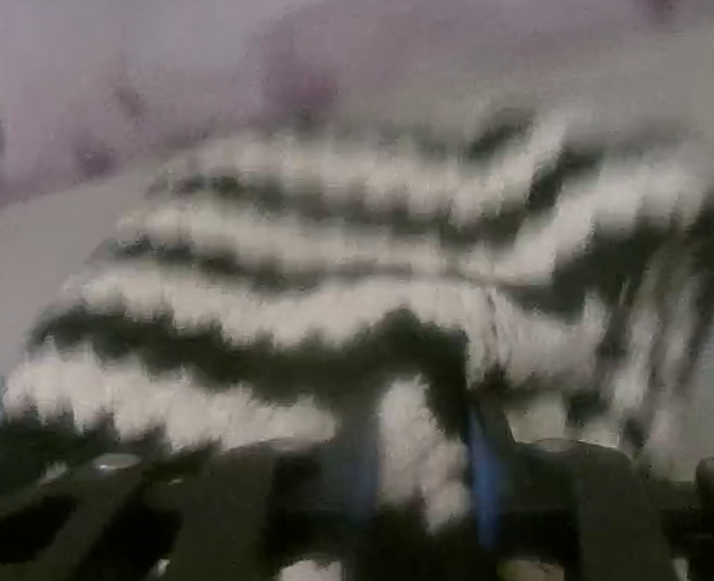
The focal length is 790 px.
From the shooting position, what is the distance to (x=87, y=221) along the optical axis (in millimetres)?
653

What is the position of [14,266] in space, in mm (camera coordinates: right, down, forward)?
(-310, -17, 663)

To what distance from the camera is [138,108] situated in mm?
635

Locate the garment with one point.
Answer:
(388, 254)

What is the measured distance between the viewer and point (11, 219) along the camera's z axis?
785 mm

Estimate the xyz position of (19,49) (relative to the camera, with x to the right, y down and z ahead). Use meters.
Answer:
(-0.312, -0.212, 0.646)

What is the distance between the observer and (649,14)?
1.421 ft

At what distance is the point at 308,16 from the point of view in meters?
0.523

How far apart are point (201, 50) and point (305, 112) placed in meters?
0.093

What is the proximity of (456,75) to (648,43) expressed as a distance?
135mm

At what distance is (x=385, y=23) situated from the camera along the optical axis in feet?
1.668

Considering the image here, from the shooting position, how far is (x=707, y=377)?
0.810ft

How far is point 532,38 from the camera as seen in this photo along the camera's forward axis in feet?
1.565
